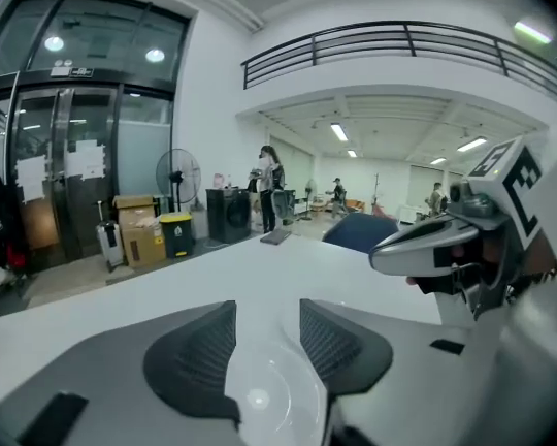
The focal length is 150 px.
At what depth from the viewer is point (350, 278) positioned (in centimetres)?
37.0

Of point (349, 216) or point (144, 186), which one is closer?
point (349, 216)

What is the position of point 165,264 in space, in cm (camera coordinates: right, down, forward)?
(-137.2, 51.2, 159.0)

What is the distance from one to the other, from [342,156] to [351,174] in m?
0.780

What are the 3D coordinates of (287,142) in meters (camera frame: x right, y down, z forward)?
(0.290, -2.450, 4.473)

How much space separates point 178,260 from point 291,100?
303.6 cm

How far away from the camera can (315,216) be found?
5.591 metres

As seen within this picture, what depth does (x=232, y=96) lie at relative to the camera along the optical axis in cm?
257.5

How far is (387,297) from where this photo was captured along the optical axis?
29.2 centimetres

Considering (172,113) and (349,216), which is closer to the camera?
(349,216)

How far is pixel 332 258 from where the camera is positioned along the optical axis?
1.548 ft

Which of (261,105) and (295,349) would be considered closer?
(295,349)

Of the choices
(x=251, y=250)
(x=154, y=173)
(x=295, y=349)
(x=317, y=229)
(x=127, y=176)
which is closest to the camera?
(x=295, y=349)

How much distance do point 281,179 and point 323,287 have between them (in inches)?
89.47

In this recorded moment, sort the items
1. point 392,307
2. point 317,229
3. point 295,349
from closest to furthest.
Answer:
point 295,349 → point 392,307 → point 317,229

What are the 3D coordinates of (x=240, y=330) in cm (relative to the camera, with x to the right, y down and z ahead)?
(-5.8, 17.2, 21.3)

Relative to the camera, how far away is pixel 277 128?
155.68 inches

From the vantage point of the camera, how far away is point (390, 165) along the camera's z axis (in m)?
4.772

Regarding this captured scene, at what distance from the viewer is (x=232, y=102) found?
8.589ft

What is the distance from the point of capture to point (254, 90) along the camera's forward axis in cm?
241.9

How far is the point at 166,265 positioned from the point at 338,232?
188.5cm

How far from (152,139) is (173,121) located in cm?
48.2

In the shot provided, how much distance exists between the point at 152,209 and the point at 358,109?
406.0cm
